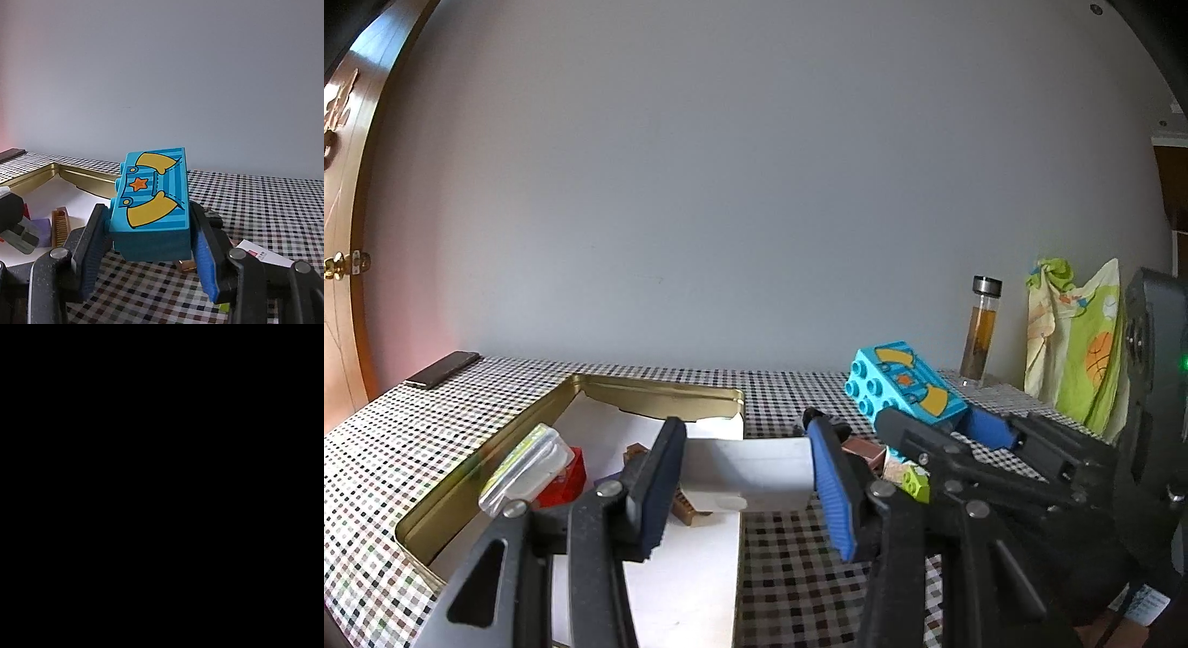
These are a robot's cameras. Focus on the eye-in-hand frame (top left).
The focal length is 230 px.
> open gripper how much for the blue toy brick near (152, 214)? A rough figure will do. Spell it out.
four centimetres
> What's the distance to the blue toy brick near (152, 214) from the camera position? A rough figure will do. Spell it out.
ten centimetres
